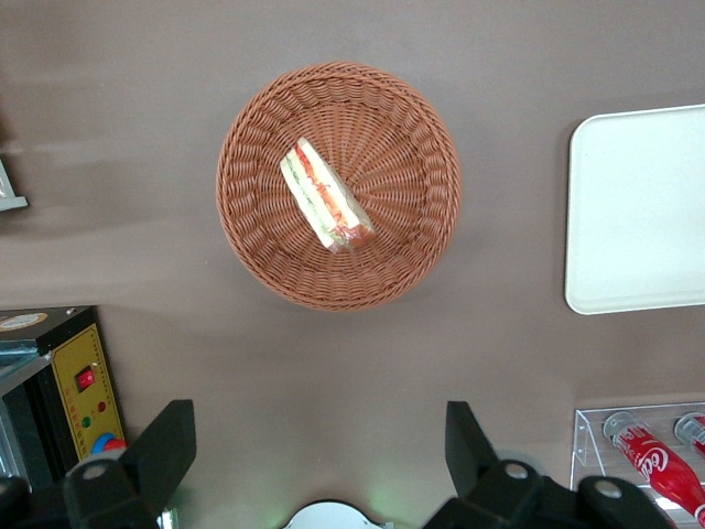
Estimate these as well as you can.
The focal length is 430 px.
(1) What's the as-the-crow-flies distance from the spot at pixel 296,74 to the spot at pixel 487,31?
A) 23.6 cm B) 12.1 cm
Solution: A) 23.6 cm
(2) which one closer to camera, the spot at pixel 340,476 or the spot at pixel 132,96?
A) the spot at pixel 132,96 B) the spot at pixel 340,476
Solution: A) the spot at pixel 132,96
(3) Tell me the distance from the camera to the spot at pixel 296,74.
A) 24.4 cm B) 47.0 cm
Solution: B) 47.0 cm
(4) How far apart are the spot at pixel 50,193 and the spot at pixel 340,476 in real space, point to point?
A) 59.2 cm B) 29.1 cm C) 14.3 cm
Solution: A) 59.2 cm
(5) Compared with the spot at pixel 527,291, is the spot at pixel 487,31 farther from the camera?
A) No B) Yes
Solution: A) No
